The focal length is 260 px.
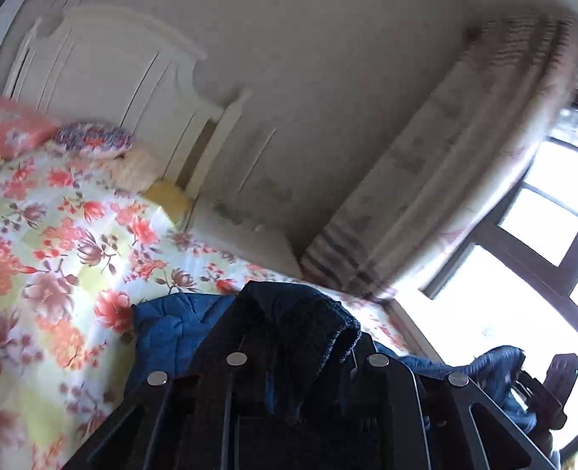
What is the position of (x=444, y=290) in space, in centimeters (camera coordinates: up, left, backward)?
(-28.0, -78.7, -113.6)

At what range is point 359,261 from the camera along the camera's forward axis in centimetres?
107.7

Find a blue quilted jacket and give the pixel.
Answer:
(171, 334)

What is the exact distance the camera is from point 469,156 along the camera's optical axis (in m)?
0.766

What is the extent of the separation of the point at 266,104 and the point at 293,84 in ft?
0.527

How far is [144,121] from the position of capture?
38.77 inches

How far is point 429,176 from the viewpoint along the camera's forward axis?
93.8cm

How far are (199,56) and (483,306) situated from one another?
172.0 cm

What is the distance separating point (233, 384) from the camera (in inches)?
2.69

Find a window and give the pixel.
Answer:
(559, 220)

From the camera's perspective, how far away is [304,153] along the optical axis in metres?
1.263

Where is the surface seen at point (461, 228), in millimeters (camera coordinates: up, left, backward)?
(25, -550, -704)

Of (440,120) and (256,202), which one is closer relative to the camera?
(440,120)

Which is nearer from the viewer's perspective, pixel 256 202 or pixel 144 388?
pixel 144 388

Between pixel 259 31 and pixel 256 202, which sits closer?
pixel 259 31

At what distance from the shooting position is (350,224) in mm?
1149

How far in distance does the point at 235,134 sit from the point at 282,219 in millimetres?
515

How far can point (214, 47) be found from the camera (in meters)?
0.931

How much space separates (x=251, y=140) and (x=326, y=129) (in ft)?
1.242
